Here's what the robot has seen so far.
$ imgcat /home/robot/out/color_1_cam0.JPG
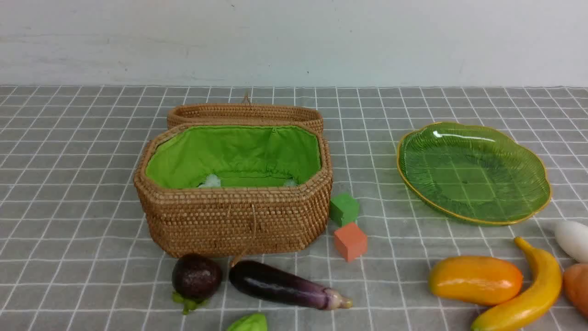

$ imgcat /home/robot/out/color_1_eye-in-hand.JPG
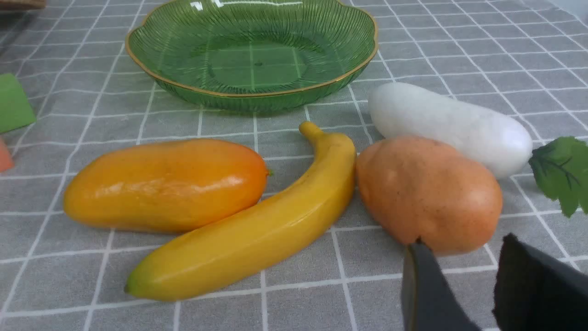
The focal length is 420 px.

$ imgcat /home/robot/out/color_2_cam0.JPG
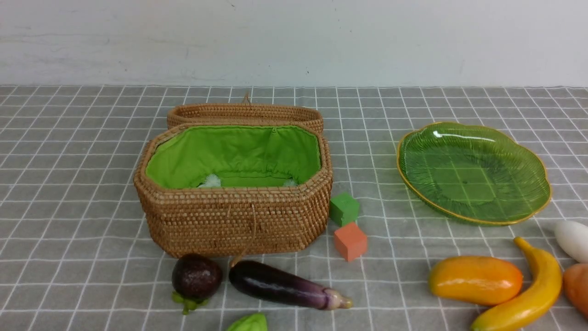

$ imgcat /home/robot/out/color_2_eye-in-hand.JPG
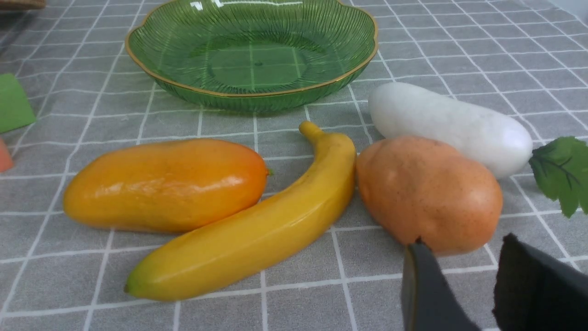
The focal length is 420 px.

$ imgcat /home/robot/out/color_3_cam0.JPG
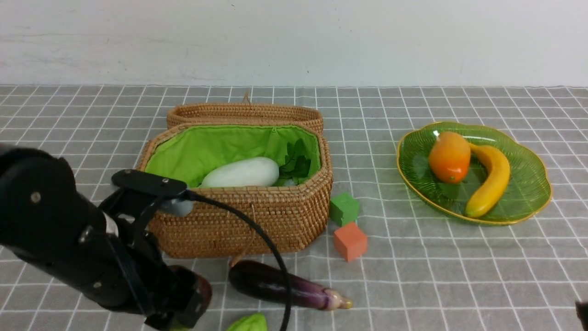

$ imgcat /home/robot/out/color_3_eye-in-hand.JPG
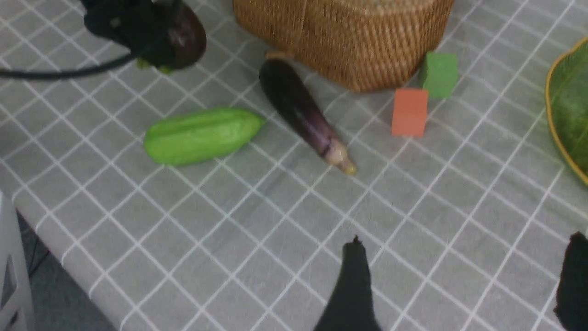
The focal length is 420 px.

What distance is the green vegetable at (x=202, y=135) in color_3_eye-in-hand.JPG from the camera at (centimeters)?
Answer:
43 cm
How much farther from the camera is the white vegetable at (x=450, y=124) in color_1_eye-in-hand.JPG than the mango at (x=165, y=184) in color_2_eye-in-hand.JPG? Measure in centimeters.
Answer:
5 cm
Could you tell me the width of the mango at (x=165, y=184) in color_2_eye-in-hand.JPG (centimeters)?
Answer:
6 cm
